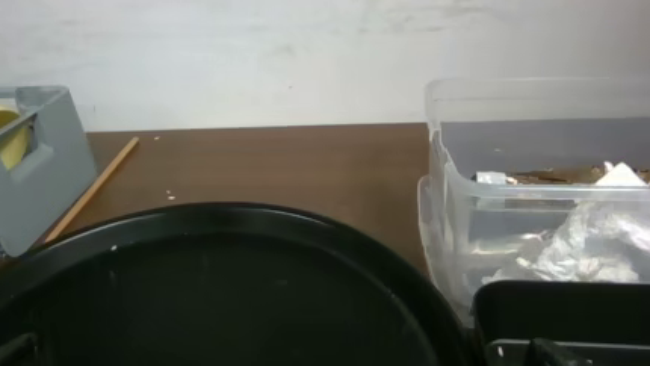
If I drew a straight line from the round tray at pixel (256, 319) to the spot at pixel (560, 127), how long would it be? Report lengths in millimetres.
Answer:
317 mm
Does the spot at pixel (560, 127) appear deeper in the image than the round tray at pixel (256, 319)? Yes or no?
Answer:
yes
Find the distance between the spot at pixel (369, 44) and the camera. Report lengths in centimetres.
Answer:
58.0 cm
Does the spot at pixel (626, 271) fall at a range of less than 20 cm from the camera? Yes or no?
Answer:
no
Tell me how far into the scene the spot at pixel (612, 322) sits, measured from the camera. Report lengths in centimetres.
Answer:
30.4 cm
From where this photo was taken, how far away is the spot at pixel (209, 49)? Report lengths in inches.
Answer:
23.2 in
